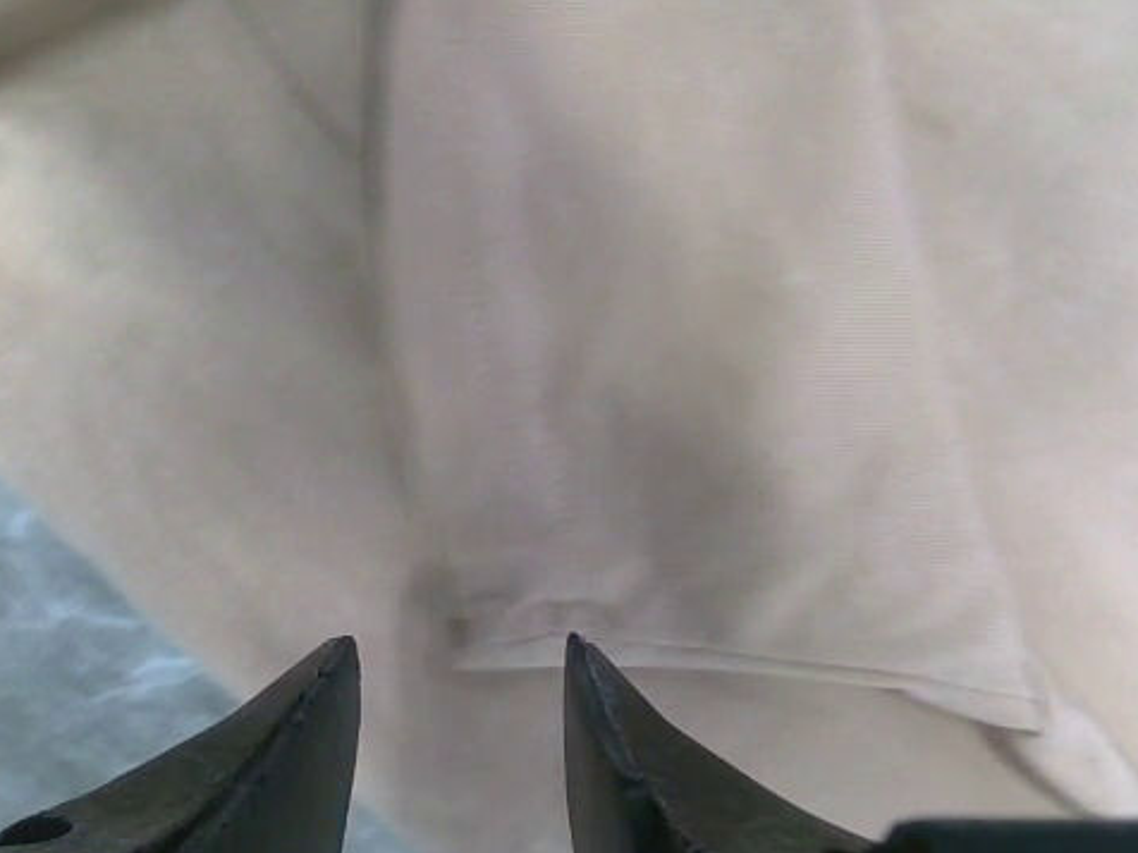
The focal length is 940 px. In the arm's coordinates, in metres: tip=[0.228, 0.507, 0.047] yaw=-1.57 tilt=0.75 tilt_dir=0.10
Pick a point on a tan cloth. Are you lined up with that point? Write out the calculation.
Tan cloth: at (84, 218)
Spot straight below the gripper: (478, 626)
Offset right in the picture ≈ -0.073 m
Offset up in the picture ≈ 0.076 m
Picture right, in the arm's axes = (cos(yaw), sin(yaw)) = (cos(-1.57), sin(-1.57)) = (0.001, -1.000)
Picture up, in the arm's axes = (-sin(yaw), cos(yaw)) = (1.000, 0.001)
Move = offset right · picture right + offset up · picture up = -0.073 · (0.001, -1.000) + 0.076 · (1.000, 0.001) = (0.076, 0.073) m
New position = tip + move = (0.228, 0.507) + (0.076, 0.073) = (0.304, 0.580) m
Length of the move = √(0.076² + 0.073²) = 0.105 m
Lined up (within 0.02 m)? 0.105 ≥ 0.02, so no
